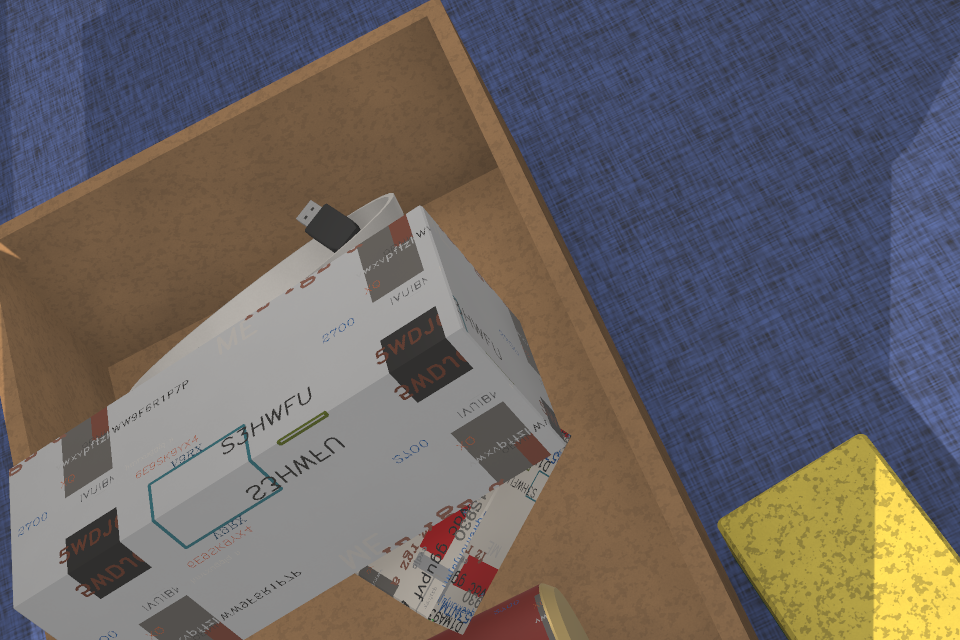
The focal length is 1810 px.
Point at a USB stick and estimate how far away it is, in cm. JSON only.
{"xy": [327, 225], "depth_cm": 87.6}
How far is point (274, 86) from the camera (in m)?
0.88
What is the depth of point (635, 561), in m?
0.80
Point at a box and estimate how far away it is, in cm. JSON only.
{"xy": [283, 451], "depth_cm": 67.1}
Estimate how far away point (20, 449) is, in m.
0.81
